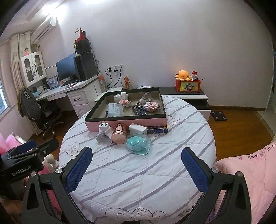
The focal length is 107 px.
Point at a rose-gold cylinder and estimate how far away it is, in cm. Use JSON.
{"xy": [119, 133], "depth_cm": 29.6}
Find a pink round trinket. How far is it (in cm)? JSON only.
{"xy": [151, 107], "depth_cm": 40.4}
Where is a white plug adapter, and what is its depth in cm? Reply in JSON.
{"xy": [104, 133], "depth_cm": 31.8}
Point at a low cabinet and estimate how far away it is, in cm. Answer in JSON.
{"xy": [186, 94], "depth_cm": 120.8}
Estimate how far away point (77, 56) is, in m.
1.063
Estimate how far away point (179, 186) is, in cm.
17.6
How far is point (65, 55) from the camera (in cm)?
134.7
